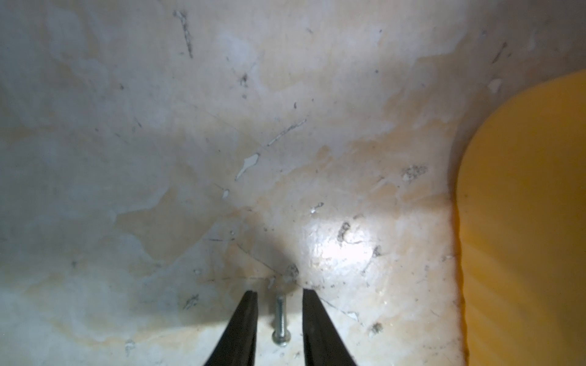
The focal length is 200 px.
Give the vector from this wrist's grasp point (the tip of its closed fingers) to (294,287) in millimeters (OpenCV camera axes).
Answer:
(3, -1, 8)

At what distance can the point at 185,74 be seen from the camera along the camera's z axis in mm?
84

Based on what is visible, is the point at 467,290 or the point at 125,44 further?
the point at 467,290

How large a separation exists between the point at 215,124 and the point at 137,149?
0.034 metres

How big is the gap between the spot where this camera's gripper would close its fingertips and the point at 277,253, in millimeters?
19

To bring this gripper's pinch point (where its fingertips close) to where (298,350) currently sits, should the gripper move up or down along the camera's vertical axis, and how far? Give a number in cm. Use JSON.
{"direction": "down", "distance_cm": 3.3}

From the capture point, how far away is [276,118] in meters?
0.090

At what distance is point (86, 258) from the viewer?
9.2 centimetres

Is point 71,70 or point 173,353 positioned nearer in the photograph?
point 71,70

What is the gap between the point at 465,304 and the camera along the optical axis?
11.2cm

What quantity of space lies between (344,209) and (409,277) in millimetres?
51

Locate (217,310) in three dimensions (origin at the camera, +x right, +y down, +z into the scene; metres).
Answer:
(-0.035, 0.059, 0.101)

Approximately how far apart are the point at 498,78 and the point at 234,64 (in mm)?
122

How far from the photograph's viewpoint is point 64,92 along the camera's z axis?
0.267 feet

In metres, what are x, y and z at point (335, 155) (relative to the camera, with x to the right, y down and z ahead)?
(0.022, -0.012, 0.095)

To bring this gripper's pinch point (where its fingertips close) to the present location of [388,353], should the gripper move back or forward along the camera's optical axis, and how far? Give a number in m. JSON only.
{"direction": "forward", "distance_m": 0.019}

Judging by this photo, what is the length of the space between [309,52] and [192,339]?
13.8 cm

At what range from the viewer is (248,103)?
0.088m

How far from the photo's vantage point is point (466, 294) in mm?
109

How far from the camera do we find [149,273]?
95 mm

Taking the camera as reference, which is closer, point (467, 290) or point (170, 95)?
point (170, 95)

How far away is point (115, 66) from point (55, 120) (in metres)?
0.032

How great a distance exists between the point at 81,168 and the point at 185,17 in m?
0.072

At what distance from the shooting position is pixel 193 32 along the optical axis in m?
0.082

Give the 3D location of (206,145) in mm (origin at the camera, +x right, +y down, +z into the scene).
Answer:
(-35, -15, 89)
